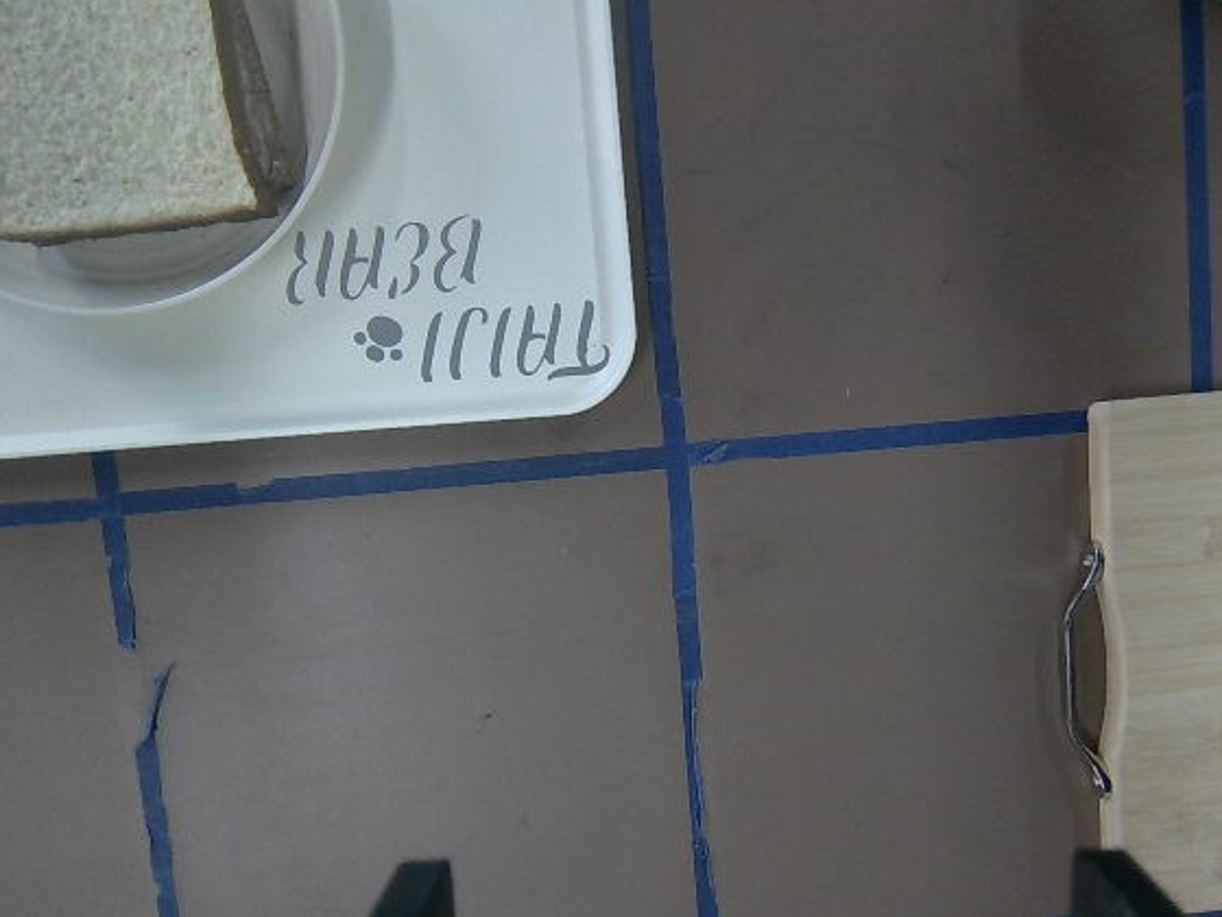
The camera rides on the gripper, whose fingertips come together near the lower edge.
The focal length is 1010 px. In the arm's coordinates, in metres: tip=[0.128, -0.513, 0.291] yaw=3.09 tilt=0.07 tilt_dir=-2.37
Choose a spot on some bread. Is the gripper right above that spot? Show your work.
Bread: pixel (125, 108)
Going straight down, the gripper lands at: (679, 602)
Error right in the picture ≈ -0.205 m
Error up in the picture ≈ 0.202 m
Picture right, in the arm's axes = (cos(yaw), sin(yaw)) = (cos(3.09), sin(3.09)) = (-0.999, 0.052)
Picture up, in the arm's axes = (-sin(yaw), cos(yaw)) = (-0.052, -0.999)
Move = error right · picture right + error up · picture up = -0.205 · (-0.999, 0.052) + 0.202 · (-0.052, -0.999) = (0.194, -0.212) m
Target = tip + move = (0.128, -0.513) + (0.194, -0.212) = (0.322, -0.725) m
Distance to move = √(0.194² + (-0.212)²) = 0.287 m
Lined up (within 0.02 m)? 0.287 ≥ 0.02, so no
